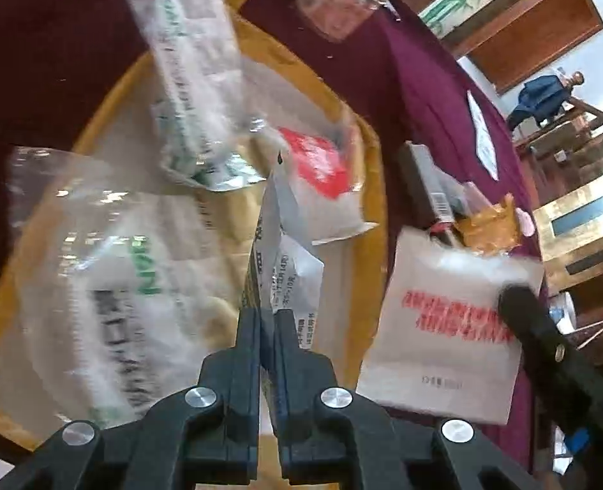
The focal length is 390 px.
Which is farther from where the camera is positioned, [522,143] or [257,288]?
[522,143]

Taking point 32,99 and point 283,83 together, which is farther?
point 283,83

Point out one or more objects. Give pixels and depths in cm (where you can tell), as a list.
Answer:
- thin clear printed packet [284,249]
- yellow tray [370,160]
- red label [319,173]: 23.8 cm

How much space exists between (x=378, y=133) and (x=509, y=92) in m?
4.97

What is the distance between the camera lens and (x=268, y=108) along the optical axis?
0.976 feet

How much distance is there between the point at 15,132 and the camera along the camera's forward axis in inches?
6.46

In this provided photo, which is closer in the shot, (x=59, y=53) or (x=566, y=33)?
(x=59, y=53)

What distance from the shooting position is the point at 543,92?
2662mm

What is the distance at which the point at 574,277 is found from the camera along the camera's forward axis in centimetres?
212.9

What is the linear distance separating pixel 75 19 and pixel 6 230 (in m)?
0.17

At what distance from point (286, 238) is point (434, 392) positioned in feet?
0.32

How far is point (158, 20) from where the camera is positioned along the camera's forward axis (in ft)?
0.54

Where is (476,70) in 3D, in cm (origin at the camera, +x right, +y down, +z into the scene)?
(221.9, -209.1, 416.5)

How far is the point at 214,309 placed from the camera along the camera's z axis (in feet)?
0.58

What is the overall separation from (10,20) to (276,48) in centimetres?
20.2

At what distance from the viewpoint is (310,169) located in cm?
23.5

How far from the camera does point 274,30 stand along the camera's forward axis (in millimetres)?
364

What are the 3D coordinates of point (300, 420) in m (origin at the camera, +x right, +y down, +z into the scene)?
(0.000, 0.037, 0.078)
